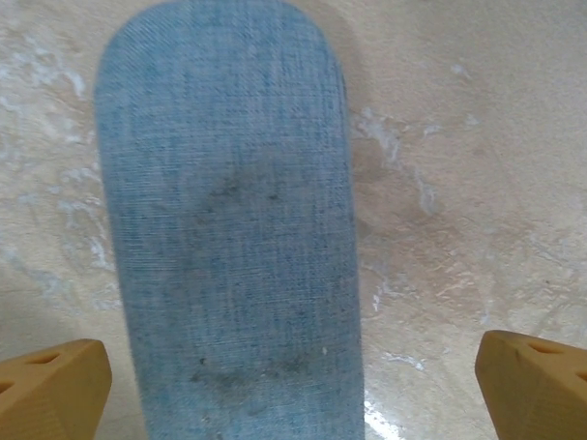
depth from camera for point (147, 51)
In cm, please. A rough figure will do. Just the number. 9
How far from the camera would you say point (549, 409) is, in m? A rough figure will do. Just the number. 0.07
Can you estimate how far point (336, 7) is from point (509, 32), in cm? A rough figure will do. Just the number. 5
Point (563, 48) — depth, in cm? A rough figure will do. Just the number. 11
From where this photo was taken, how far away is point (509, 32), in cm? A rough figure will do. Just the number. 11
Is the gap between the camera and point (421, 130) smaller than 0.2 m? Yes.
